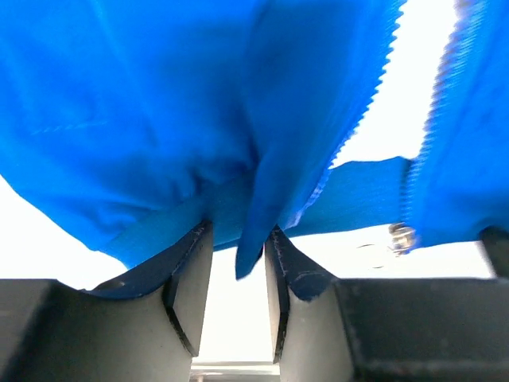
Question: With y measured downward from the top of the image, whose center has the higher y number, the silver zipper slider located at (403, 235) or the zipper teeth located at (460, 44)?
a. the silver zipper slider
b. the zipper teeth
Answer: a. the silver zipper slider

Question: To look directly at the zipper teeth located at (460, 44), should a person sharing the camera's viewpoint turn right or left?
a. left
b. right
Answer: b. right

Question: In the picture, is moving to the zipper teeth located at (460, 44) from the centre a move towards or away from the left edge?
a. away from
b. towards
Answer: a. away from

